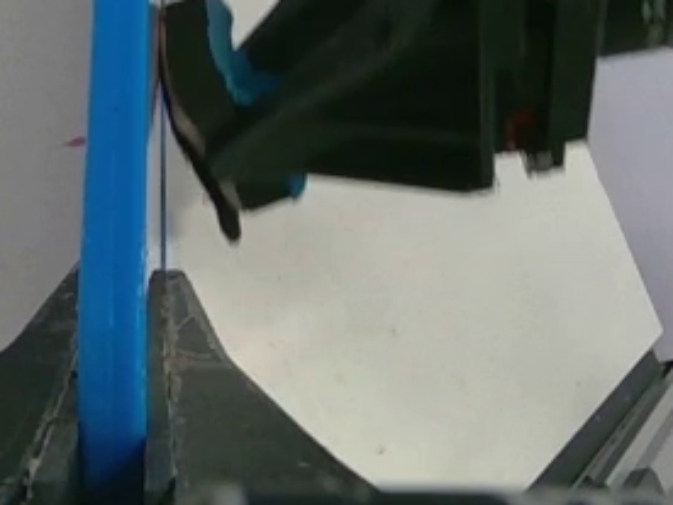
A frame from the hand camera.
Which of pixel 42,372 or pixel 398,25 is the shorter distance from the camera?
Answer:
Pixel 42,372
Between pixel 274,176 and pixel 118,157, what's the distance? I need it in centimetres.
Answer:
Approximately 21.1 cm
Tell me the distance from the viewpoint to pixel 401,213. I need it in centimetres.
Answer:
Approximately 49.7 cm
between pixel 274,176 and pixel 23,384 which is further from camera
Answer:
Pixel 274,176
Could you estimate how far pixel 662,369 is from the camera? I need it in centimetres.
Answer:
Approximately 76.9 cm
Next, the distance between pixel 23,384 and pixel 662,369. I need it in centimetres.
Answer:
Approximately 71.8 cm
What depth would a depth sensor at the camera report for pixel 118,157? I need it in centimetres.
Answer:
Approximately 10.2 cm
How long would a straight line from pixel 42,372 to pixel 401,213 be? I need it in centimetres.
Answer:
Approximately 40.2 cm
